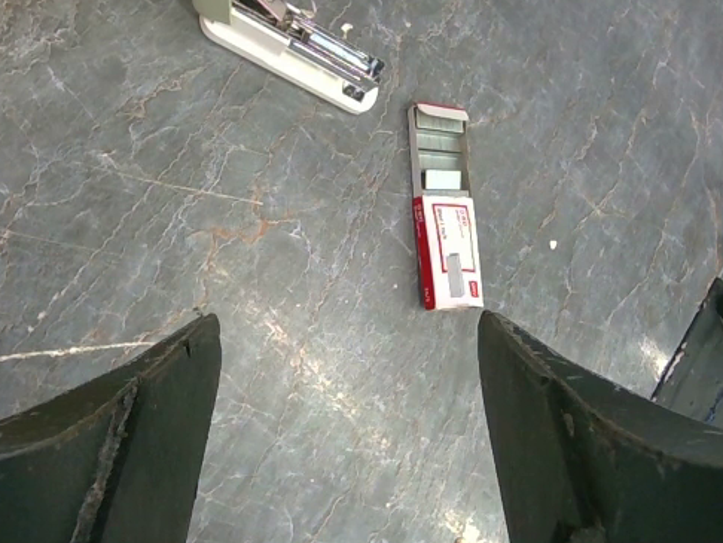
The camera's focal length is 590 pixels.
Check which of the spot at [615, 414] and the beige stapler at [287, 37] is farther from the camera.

The beige stapler at [287, 37]

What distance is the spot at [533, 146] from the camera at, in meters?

About 0.412 meters

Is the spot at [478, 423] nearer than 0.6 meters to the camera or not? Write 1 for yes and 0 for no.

1

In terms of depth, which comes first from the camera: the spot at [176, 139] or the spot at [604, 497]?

The spot at [604, 497]

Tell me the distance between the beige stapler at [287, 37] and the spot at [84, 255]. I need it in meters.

About 0.146 meters

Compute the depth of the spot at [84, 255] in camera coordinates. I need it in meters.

About 0.264 meters

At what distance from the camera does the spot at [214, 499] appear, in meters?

About 0.285 meters

